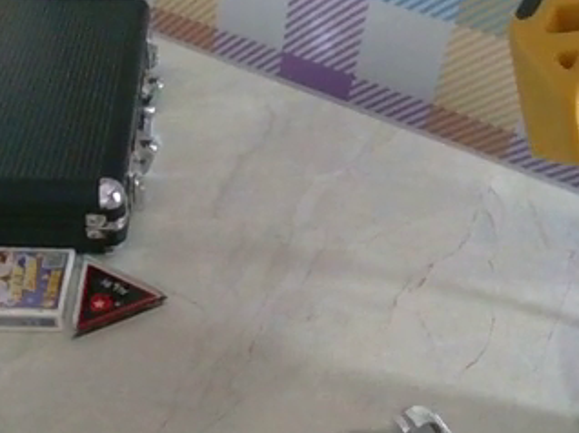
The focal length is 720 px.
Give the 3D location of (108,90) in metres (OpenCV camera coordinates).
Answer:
(-0.143, -0.099, 0.556)

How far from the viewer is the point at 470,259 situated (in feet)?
1.827

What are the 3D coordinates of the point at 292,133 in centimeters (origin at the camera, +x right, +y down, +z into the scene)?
(0.2, -7.5, 65.8)

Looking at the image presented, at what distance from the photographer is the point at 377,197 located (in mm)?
602

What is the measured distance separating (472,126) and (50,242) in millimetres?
450

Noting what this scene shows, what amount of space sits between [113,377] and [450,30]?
1.530 ft

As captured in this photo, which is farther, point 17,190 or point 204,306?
point 204,306

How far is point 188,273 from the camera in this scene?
51.1 cm

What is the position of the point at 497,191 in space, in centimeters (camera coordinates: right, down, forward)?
(17.8, -2.1, 62.7)

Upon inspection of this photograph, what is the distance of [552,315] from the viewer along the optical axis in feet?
1.714

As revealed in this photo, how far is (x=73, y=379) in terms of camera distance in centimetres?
43.1

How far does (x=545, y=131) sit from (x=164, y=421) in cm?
32.5

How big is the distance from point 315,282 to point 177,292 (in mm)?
100

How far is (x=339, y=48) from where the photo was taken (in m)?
0.770

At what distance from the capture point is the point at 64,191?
1.520 ft

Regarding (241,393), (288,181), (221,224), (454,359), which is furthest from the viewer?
(288,181)

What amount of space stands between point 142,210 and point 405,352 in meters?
0.227

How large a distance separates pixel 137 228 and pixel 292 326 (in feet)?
0.477

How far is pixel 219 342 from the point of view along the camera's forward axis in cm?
46.7

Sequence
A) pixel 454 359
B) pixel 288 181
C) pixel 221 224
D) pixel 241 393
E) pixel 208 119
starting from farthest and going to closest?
pixel 208 119 → pixel 288 181 → pixel 221 224 → pixel 454 359 → pixel 241 393

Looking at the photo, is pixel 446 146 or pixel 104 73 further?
pixel 446 146

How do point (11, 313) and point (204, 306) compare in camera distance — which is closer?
point (11, 313)

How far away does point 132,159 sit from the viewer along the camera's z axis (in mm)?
519
